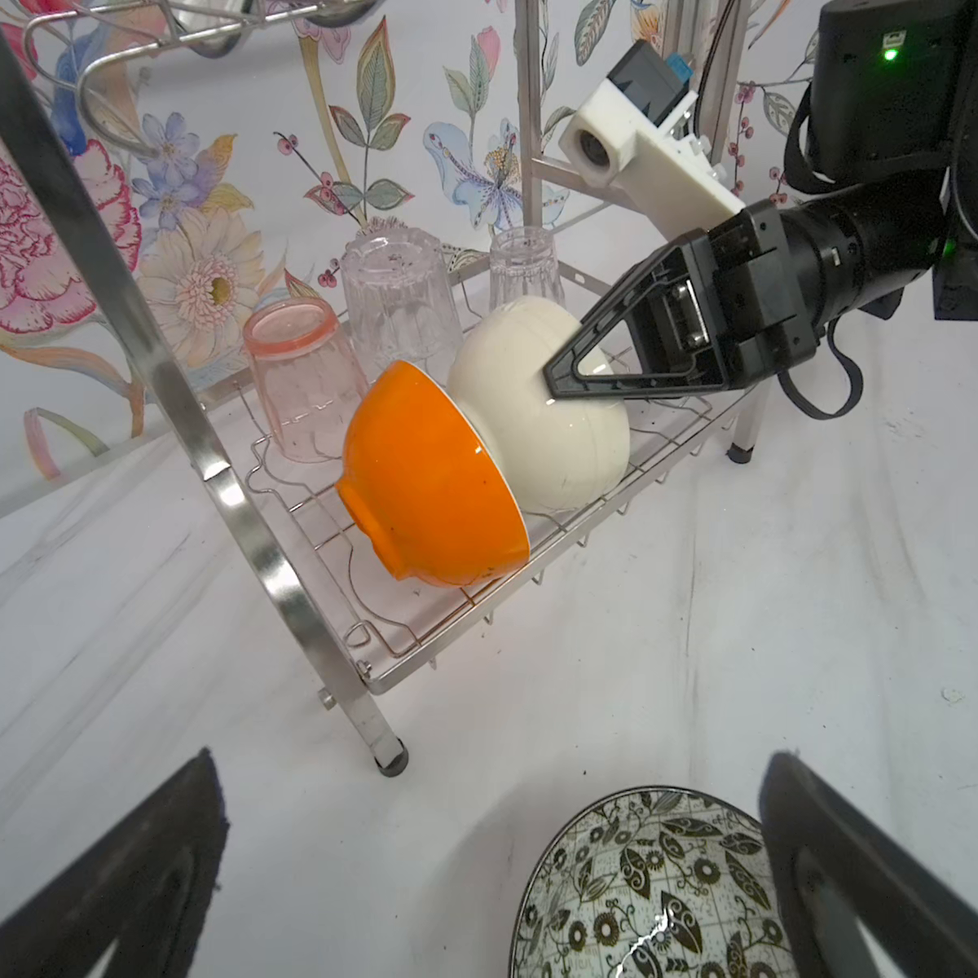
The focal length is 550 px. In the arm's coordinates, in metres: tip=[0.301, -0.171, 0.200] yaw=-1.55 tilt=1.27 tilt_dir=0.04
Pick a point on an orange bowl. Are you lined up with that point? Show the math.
Orange bowl: at (429, 500)
Spot straight below the gripper: (519, 937)
Offset right in the image ~ -0.030 m
Offset up in the image ~ 0.132 m
Image right, in the arm's axes = (cos(yaw), sin(yaw)) = (cos(-1.55), sin(-1.55)) = (0.021, -1.000)
Image up, in the arm's axes = (-sin(yaw), cos(yaw)) = (1.000, 0.021)
Move = offset right * image right + offset up * image up = -0.030 * (0.021, -1.000) + 0.132 * (1.000, 0.021) = (0.131, 0.033) m
New position = tip + move = (0.301, -0.171) + (0.131, 0.033) = (0.432, -0.138) m
Distance to move = sqrt(0.131**2 + 0.033**2) = 0.135 m
Lined up (within 0.02 m)? 0.135 >= 0.02, so no
